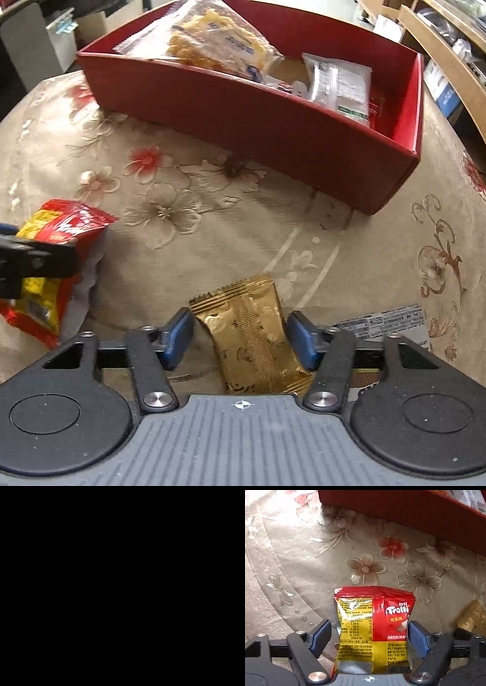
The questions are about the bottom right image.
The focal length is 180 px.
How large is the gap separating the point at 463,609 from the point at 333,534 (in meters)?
0.182

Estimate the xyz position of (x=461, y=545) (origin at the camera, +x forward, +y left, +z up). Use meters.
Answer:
(0.218, -0.134, 0.059)

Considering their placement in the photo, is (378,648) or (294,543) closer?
(378,648)

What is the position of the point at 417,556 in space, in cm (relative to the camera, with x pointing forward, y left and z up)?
(20.6, -6.2, 3.7)

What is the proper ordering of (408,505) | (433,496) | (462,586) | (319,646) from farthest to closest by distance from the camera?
(462,586)
(408,505)
(433,496)
(319,646)

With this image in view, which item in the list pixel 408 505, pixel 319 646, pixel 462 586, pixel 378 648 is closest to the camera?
pixel 319 646

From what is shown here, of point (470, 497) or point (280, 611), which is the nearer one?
point (280, 611)

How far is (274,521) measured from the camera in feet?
0.631

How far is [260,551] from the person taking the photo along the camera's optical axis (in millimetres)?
179

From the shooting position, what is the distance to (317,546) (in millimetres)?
191

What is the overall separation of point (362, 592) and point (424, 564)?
0.314ft

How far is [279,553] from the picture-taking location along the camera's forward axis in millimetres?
182

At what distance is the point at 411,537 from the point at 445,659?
0.171m

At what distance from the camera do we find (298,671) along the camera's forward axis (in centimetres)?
6.8

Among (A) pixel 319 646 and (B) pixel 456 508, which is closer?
(A) pixel 319 646

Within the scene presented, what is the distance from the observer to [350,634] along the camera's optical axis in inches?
5.32

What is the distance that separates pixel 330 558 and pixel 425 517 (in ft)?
0.397

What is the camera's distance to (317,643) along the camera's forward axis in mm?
106

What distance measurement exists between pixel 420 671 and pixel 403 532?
0.601ft

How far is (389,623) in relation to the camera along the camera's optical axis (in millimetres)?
137

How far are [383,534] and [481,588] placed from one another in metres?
0.153

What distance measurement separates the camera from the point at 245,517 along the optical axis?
0.617 ft

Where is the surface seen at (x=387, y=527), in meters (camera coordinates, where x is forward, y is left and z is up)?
(0.211, -0.027, 0.074)
